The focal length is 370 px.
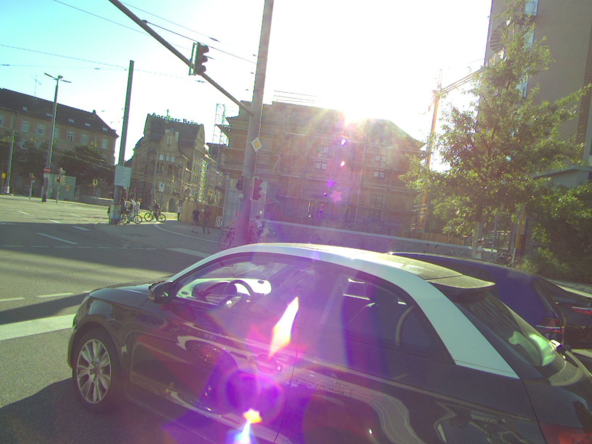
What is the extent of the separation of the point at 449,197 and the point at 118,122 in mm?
22190

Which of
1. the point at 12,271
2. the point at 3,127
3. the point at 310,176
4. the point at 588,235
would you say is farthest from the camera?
the point at 3,127

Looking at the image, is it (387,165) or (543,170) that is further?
(387,165)

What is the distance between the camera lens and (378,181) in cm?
3774

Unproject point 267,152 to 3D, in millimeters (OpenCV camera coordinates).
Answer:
(-2835, -6710, 37368)

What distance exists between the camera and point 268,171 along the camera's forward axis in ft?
126

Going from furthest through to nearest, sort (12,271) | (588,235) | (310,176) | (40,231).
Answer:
(310,176) > (588,235) > (40,231) > (12,271)

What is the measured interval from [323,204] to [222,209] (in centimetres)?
1340

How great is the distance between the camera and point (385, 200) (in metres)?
37.8

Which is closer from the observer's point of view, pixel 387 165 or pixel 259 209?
pixel 259 209

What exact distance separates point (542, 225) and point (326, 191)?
18.7 m

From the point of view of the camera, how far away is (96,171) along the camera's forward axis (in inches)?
3150

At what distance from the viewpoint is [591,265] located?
843 inches

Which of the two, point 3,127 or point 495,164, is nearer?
point 495,164

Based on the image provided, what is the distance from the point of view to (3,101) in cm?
7540

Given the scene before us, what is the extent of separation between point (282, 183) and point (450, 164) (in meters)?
29.3

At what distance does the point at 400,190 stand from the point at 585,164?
2948cm

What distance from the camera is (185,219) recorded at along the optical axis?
37.3m

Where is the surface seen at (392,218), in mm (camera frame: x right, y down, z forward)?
(10106, -381, 37778)

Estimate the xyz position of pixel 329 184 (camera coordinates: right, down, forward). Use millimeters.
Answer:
(3493, -3664, 37253)

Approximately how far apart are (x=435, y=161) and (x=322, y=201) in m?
26.5

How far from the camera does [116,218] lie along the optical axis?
2458 centimetres

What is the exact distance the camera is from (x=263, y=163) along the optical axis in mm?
38761
